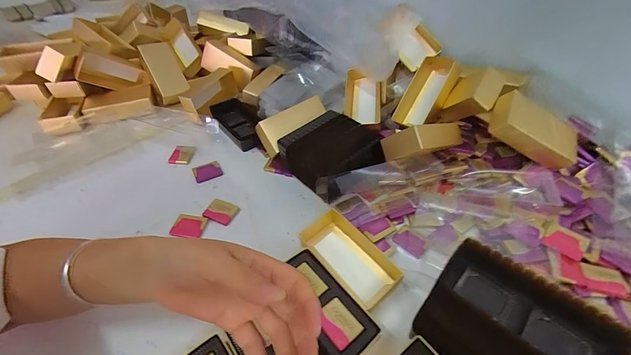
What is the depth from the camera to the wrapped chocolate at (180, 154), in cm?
49.1
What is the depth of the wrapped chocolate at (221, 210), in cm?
40.8
